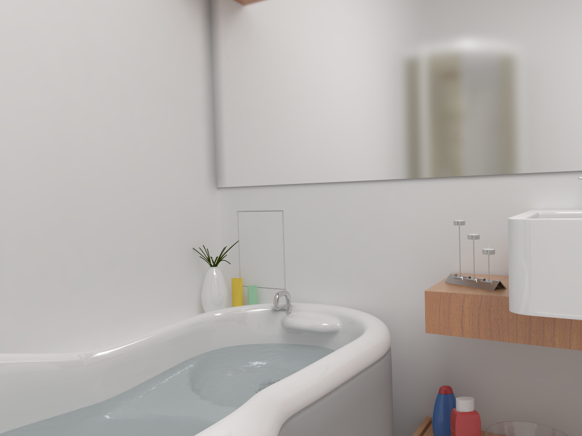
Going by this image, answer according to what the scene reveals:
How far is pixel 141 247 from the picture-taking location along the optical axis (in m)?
1.89

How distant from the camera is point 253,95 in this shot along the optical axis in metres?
2.14

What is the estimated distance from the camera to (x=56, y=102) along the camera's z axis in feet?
5.22

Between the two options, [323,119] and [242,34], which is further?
[242,34]

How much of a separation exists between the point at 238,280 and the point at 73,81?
3.38 feet

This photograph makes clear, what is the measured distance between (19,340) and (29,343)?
35 millimetres

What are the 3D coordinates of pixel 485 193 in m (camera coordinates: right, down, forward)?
(0.65, -0.08, 1.69)

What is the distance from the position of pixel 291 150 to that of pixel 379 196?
1.38ft

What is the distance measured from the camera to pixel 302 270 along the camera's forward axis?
2.06 m

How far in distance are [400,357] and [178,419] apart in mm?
904

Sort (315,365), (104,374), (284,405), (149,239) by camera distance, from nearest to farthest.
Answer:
(284,405) < (315,365) < (104,374) < (149,239)

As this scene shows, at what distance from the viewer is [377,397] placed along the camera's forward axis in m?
1.45

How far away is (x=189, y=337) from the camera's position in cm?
175

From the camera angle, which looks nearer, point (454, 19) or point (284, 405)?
point (284, 405)

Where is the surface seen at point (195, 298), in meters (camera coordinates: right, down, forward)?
(-0.40, 0.34, 2.14)

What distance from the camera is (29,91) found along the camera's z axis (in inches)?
59.6

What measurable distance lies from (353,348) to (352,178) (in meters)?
0.74

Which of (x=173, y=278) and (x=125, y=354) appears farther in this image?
(x=173, y=278)

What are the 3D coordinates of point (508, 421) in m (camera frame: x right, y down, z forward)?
(0.69, 0.64, 1.60)

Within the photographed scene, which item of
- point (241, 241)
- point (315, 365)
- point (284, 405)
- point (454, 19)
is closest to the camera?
point (284, 405)

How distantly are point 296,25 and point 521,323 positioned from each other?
1384 millimetres

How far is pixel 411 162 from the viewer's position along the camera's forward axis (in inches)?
70.9

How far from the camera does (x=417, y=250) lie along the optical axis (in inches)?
71.5
